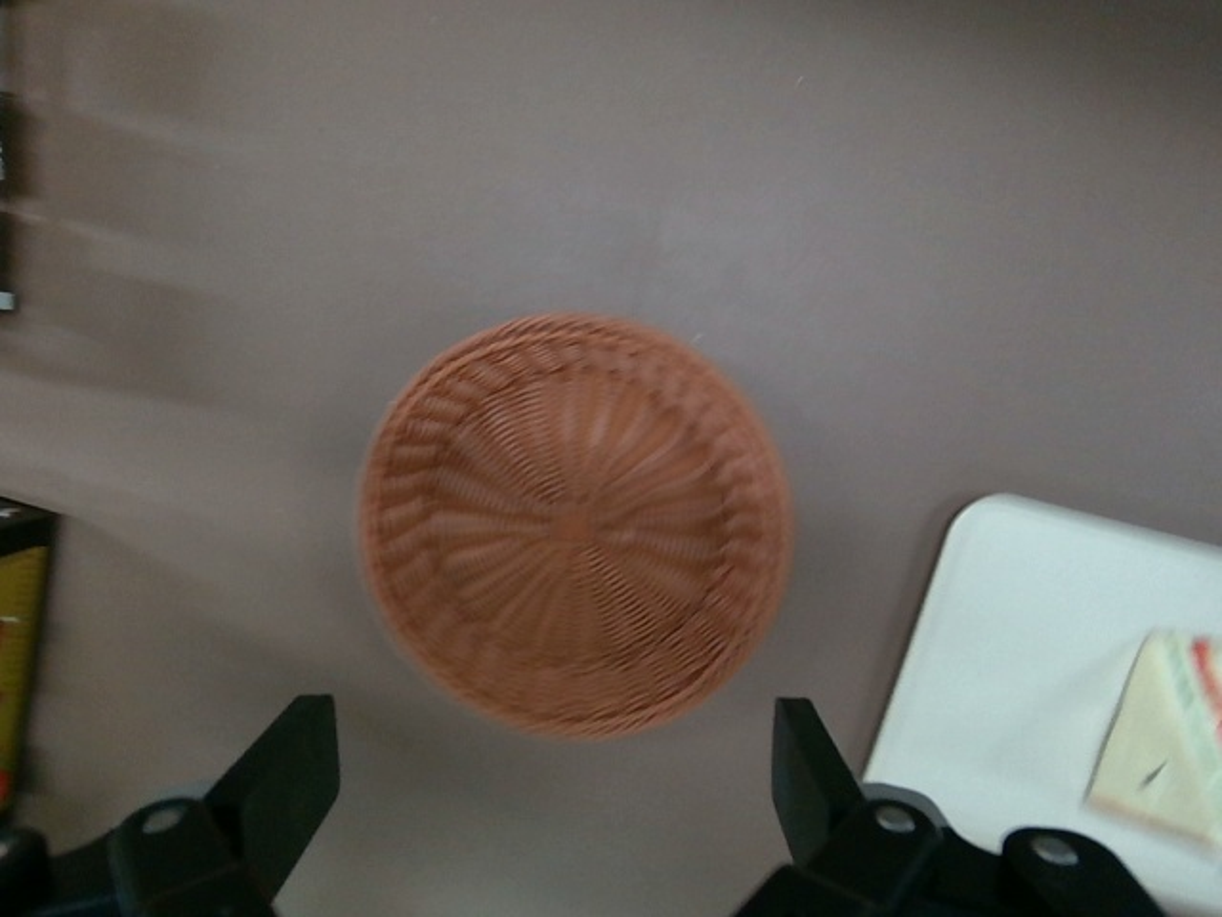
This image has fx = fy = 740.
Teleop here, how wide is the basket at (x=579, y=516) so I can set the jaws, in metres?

0.290 metres

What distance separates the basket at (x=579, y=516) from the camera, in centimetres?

53.7 centimetres

